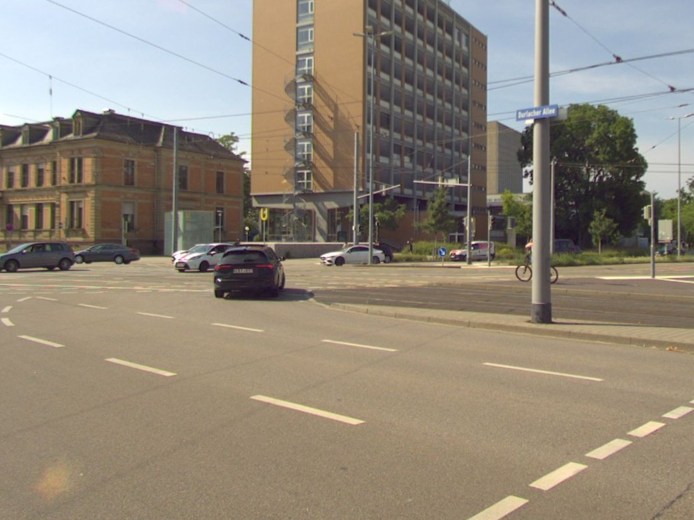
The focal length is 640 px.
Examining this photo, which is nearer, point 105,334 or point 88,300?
point 105,334

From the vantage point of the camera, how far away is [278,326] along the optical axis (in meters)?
12.1

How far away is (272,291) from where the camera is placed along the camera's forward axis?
1731 cm

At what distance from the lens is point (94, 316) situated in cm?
1429

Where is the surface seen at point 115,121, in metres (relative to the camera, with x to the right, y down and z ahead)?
(-23.46, -13.81, 66.81)

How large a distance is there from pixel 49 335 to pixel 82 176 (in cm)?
5663

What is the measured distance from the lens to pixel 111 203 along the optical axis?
63.3 m

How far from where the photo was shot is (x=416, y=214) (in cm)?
7890

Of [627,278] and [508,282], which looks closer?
[508,282]

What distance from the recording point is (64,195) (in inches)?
2525

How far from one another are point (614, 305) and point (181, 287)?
15636 millimetres

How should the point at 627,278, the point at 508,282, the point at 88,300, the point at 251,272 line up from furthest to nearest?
the point at 627,278, the point at 508,282, the point at 88,300, the point at 251,272

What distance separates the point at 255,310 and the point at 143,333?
15.0 ft

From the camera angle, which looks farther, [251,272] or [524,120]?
[251,272]

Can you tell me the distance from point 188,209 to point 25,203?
1625cm

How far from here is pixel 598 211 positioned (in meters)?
75.6

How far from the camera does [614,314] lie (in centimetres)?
1474

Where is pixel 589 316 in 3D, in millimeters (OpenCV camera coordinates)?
(5503, 1244, 14169)

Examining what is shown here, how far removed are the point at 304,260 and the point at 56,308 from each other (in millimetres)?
44159

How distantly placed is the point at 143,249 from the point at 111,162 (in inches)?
354

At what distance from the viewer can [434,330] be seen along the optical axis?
37.4ft

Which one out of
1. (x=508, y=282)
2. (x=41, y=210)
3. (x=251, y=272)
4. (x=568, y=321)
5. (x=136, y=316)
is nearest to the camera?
(x=568, y=321)

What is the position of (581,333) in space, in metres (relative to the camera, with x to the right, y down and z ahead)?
(3.75, 1.14, 10.01)
